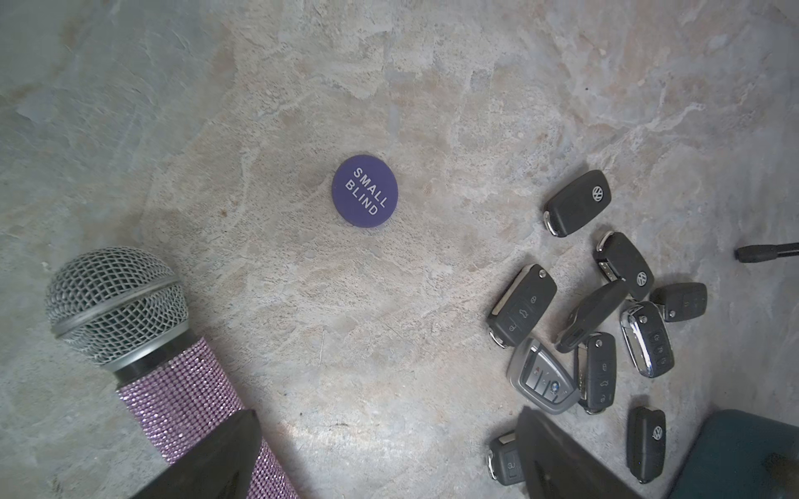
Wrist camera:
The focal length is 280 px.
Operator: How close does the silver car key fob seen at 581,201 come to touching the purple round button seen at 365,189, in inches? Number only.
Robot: 5
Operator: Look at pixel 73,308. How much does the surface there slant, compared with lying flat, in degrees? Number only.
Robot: 15
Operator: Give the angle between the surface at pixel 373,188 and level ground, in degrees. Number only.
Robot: 1
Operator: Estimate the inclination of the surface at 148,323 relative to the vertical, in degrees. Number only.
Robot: 52
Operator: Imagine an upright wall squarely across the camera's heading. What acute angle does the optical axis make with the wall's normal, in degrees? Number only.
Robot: 72
